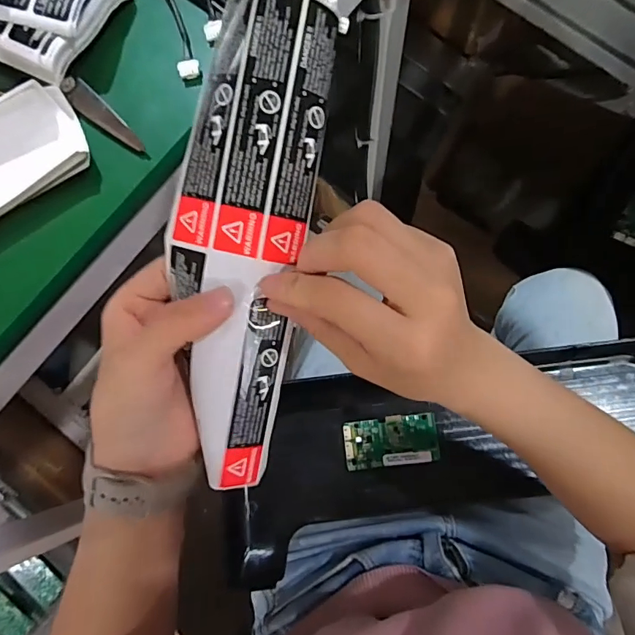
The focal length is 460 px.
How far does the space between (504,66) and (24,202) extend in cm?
124.2

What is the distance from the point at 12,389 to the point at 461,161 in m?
0.97

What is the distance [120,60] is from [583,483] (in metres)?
0.45

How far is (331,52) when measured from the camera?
0.22m

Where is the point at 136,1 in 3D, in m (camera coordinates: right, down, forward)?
(-0.139, -0.244, 0.370)

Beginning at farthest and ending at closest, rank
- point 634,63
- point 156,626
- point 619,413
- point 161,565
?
point 619,413 > point 634,63 > point 156,626 > point 161,565

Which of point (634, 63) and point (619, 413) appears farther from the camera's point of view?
point (619, 413)

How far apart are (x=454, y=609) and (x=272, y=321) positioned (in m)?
0.23

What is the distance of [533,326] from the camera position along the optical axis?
0.51 metres

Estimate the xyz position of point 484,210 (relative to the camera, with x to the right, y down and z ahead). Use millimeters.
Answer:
(376, -240, 1014)

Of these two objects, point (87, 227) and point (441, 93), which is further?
point (441, 93)

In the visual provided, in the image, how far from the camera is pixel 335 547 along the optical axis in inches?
17.45

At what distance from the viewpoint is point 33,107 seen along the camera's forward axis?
340mm

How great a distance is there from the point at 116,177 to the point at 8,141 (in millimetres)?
80

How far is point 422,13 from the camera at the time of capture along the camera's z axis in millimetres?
1064

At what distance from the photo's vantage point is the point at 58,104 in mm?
345

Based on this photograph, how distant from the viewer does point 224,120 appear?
223mm

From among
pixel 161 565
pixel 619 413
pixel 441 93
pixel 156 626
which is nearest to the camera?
pixel 161 565

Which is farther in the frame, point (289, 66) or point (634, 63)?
point (634, 63)

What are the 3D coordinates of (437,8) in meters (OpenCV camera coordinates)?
(0.274, -0.701, 1.036)

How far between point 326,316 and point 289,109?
98 mm

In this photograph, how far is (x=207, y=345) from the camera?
0.24 m

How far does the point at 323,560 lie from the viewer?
17.34 inches
